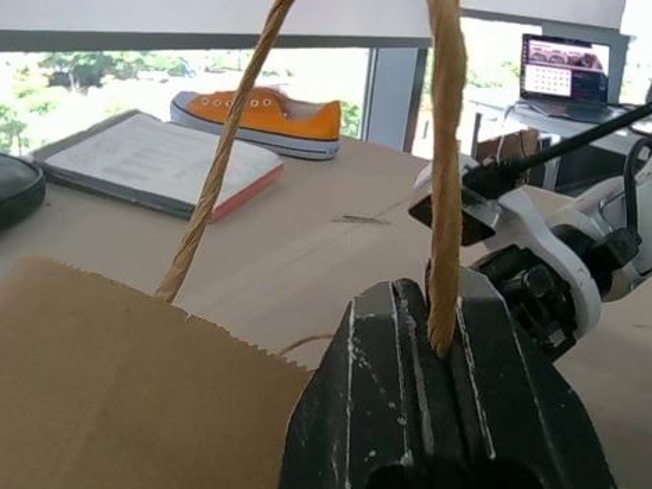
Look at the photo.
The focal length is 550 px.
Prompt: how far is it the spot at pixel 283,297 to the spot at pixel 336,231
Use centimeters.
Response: 13.7

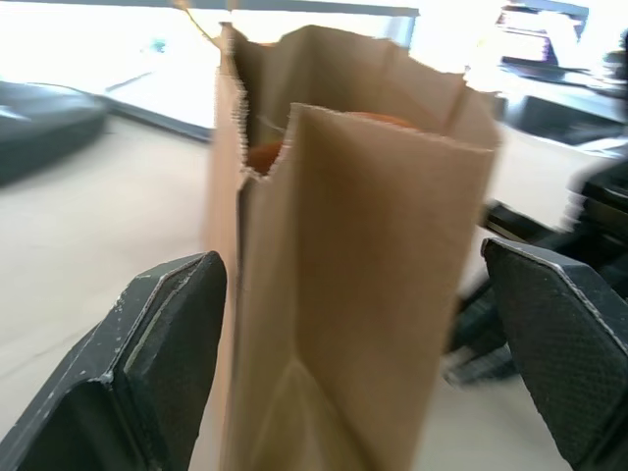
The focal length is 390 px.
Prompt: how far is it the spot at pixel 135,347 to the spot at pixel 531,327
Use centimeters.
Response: 7.4

